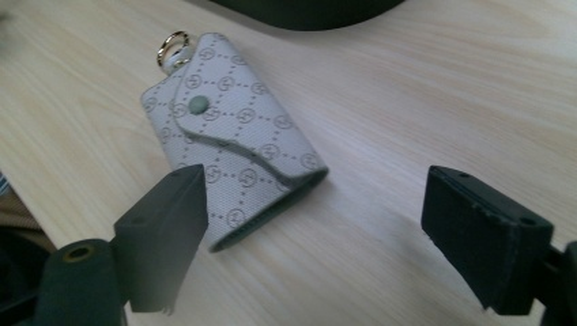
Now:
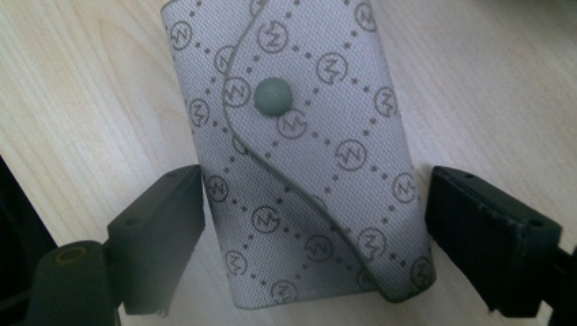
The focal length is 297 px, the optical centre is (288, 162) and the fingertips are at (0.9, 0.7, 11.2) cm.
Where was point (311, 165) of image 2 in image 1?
[225, 127]
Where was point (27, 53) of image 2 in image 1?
[66, 161]
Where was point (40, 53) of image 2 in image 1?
[74, 158]
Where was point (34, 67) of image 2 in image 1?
[70, 167]
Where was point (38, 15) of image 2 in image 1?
[74, 139]
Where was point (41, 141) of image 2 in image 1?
[72, 209]
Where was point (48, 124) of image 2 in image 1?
[77, 197]
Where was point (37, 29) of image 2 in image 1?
[73, 146]
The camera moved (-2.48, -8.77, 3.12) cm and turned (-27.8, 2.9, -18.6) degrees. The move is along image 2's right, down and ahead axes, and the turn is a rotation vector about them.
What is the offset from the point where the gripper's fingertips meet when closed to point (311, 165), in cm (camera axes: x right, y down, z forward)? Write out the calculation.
Match in image 1: (225, 127)
Lens distortion: small
Without the rotation = (225, 127) rotated by (27.8, -2.9, 18.6) degrees = (238, -69)
Parallax in y = -69 - 165 = -234 px
Pixels from centre = -69 - 162 = -231 px
Depth = (focal length · move down - pixels from centre · move ahead) / parallax = (297 · (-8.77) - (-231) · 3.12) / (-234) = (-2604.69 - (-720.72)) / (-234) = -1883.97 / (-234) = 8.1 cm
Right of the camera = (x - centre x) · depth / focal length = (311 - 288) · 8.1 / 297 = 0.6 cm
Down from the camera = (y - centre y) · depth / focal length = (165 - 162) · 8.1 / 297 = 0.1 cm
From the fingertips = (right, down, depth) - fingertips = (0.6, 0.1, 8.1) - (0.9, 0.7, 11.2) = (-0.3, -0.6, -3.1) cm
Between the fingers? maybe
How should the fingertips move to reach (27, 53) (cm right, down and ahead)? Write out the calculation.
Match in image 1: (66, 161)
Lens distortion: small
Without the rotation = (66, 161) rotated by (27.8, -2.9, 18.6) degrees = (33, -97)
Parallax in y = -97 - 53 = -150 px
Pixels from centre = -97 - 162 = -259 px
Depth = (focal length · move down - pixels from centre · move ahead) / parallax = (297 · (-8.77) - (-259) · 3.12) / (-150) = (-2604.69 - (-808.08)) / (-150) = -1796.61 / (-150) = 12.0 cm
Right of the camera = (x - centre x) · depth / focal length = (27 - 288) · 12.0 / 297 = -10.5 cm
Down from the camera = (y - centre y) · depth / focal length = (53 - 162) · 12.0 / 297 = -4.4 cm
From the fingertips = (right, down, depth) - fingertips = (-10.5, -4.4, 12.0) - (0.9, 0.7, 11.2) = (-11.4, -5.1, 0.8) cm
Between the fingers? no
